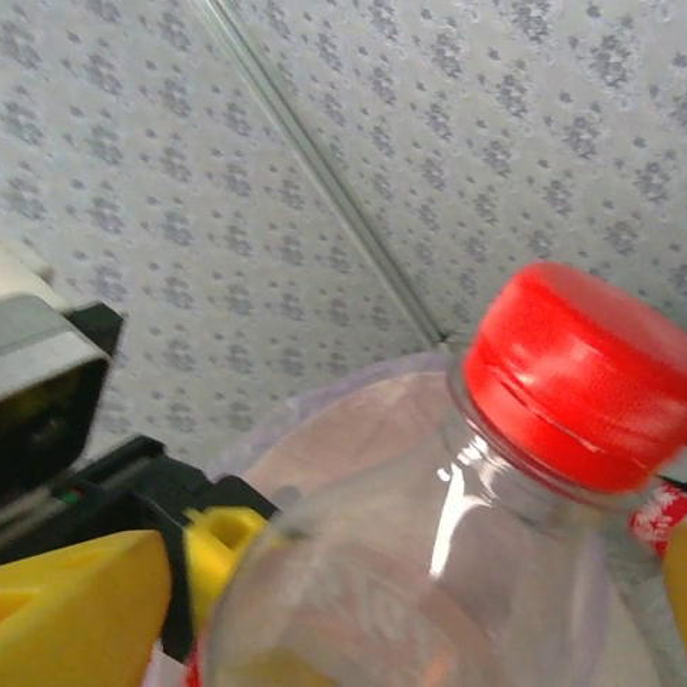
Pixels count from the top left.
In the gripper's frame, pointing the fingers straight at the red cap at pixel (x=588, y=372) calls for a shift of 2.9cm to the right and 2.7cm up.
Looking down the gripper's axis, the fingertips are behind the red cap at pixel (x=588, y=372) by 1.5cm.
